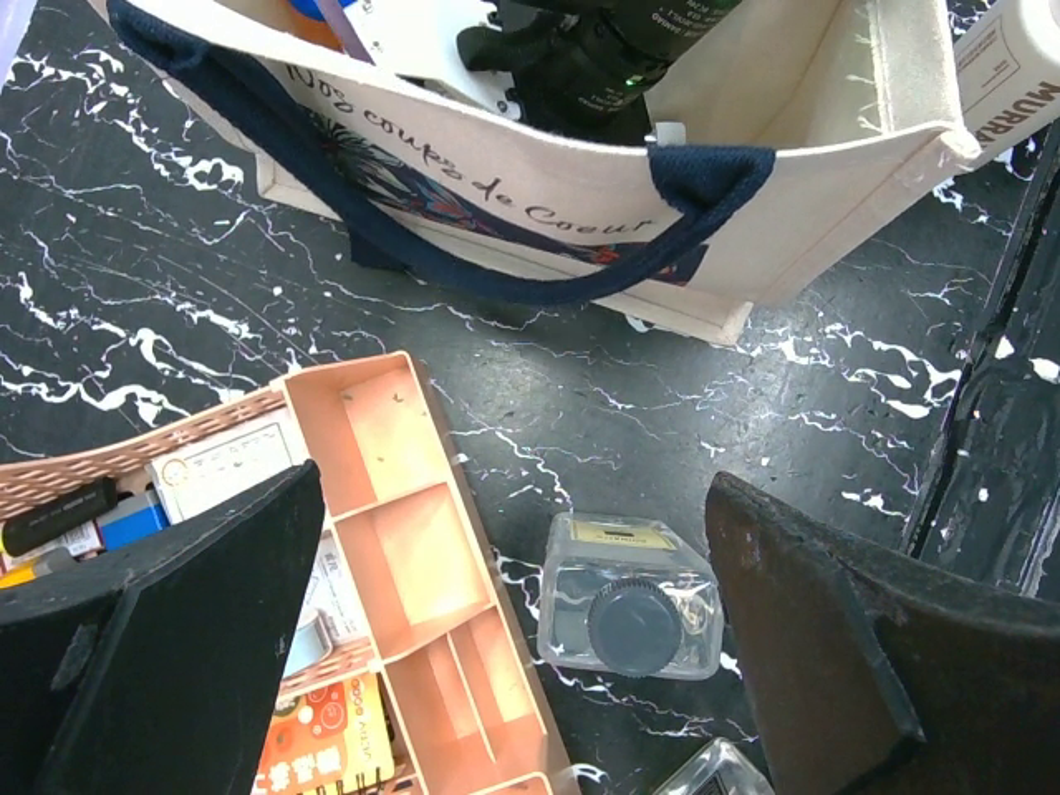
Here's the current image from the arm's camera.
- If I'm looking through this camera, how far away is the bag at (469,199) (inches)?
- 10.0in.
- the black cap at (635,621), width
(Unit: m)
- 0.034m.
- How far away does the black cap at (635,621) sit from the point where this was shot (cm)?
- 24.3cm.
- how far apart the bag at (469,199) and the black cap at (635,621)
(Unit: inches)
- 6.9in.
